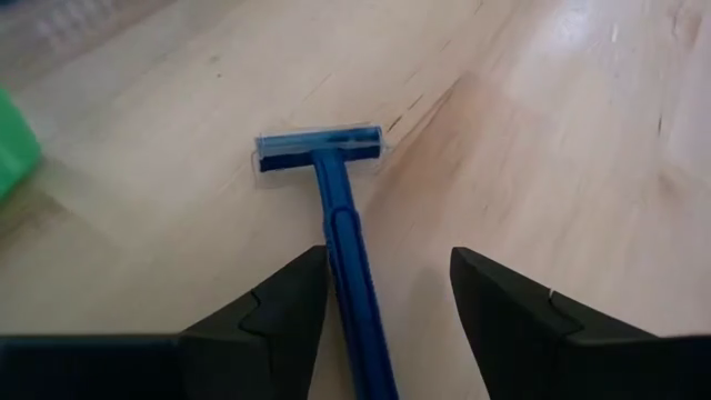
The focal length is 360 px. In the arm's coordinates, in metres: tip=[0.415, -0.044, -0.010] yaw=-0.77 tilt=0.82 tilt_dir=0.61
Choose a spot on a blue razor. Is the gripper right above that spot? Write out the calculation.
Blue razor: pixel (338, 212)
Where the gripper would land: (391, 266)
Offset right in the image ~ -0.018 m
Offset up in the image ~ 0.010 m
Image right, in the arm's axes = (cos(yaw), sin(yaw)) = (cos(-0.77), sin(-0.77)) = (0.718, -0.696)
Image up, in the arm's axes = (-sin(yaw), cos(yaw)) = (0.696, 0.718)
Move = offset right * image right + offset up * image up = -0.018 * (0.718, -0.696) + 0.010 * (0.696, 0.718) = (-0.006, 0.020) m
Goal = tip + move = (0.415, -0.044) + (-0.006, 0.020) = (0.409, -0.024) m
Length of the move = sqrt((-0.006)**2 + 0.020**2) = 0.021 m
Lined up (within 0.02 m)? 0.021 >= 0.02, so no
